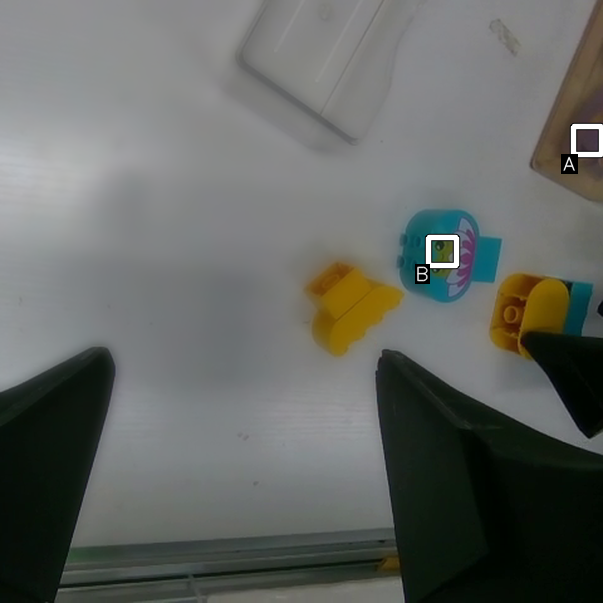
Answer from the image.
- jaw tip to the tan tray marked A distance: 32.7 centimeters
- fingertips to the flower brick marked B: 23.0 centimeters
